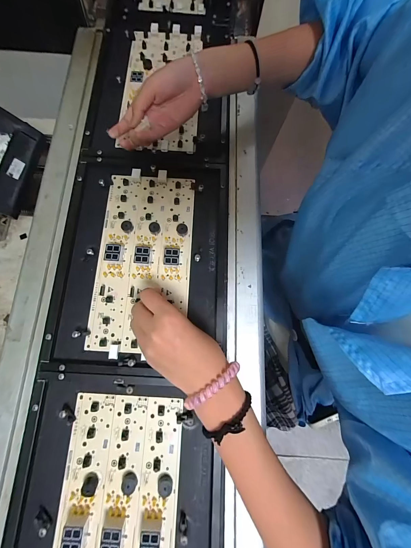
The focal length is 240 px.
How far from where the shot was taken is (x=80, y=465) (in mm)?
302

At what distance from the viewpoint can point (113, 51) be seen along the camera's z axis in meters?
0.404

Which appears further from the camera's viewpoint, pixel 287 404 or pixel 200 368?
pixel 287 404

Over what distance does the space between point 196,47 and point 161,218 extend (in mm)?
353

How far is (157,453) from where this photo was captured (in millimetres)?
310

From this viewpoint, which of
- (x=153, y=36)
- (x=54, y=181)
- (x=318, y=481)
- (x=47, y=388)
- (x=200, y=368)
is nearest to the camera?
(x=200, y=368)

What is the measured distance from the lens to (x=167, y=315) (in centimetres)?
25.1

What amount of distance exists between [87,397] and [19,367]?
0.092 meters

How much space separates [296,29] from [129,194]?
32.1cm

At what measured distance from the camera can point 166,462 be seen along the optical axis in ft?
1.014

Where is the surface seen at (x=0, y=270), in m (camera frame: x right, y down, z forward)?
(-0.382, -0.009, 0.430)

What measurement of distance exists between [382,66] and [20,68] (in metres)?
0.729

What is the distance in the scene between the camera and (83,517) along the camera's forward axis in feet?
0.963

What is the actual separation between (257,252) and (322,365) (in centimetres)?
15.5

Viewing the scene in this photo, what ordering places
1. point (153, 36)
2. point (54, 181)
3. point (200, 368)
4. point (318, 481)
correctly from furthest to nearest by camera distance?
point (318, 481) > point (153, 36) > point (54, 181) > point (200, 368)

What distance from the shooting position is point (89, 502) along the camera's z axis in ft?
0.976

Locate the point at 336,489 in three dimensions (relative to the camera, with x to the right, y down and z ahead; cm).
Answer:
(48.7, 79.2, 102.6)

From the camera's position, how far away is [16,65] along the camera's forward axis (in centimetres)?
49.4

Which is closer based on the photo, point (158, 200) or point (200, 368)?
point (200, 368)

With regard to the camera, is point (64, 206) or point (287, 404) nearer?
point (64, 206)

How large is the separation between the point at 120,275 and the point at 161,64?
39.8cm

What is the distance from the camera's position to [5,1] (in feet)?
1.217

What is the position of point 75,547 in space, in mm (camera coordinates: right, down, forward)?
(-136, 279, 276)
